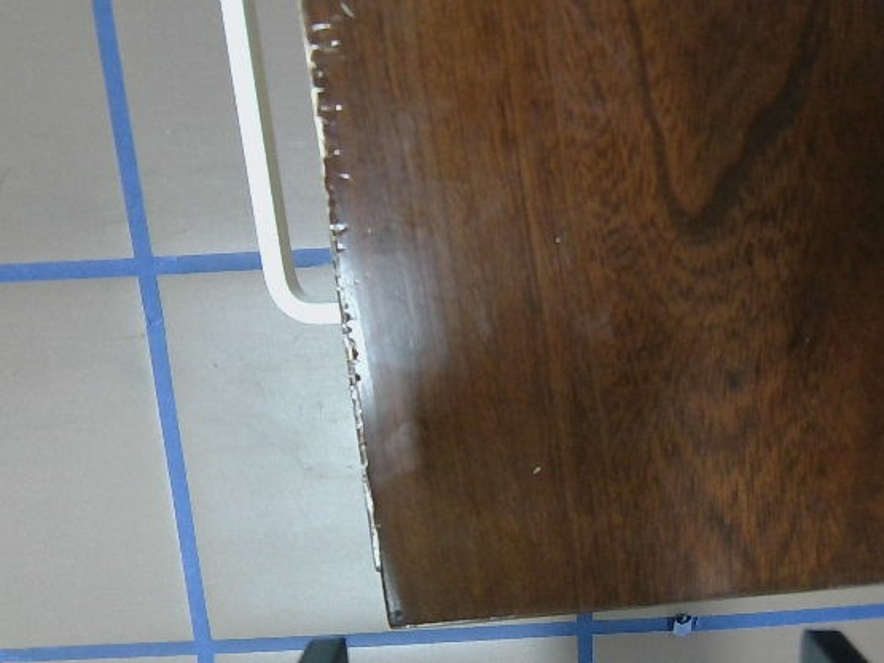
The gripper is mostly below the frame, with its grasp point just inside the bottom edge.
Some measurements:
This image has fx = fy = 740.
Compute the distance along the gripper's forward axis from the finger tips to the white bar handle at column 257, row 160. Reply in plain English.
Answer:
Along the tool axis, the white bar handle at column 257, row 160 sits beyond the tool tip by 11.2 cm.
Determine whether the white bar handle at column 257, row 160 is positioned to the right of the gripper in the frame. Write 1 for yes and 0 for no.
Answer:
0
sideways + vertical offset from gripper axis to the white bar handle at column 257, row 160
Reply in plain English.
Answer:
To line the gripper up with the white bar handle at column 257, row 160 in its own frame, it should move 10.3 cm left and 12.4 cm up.
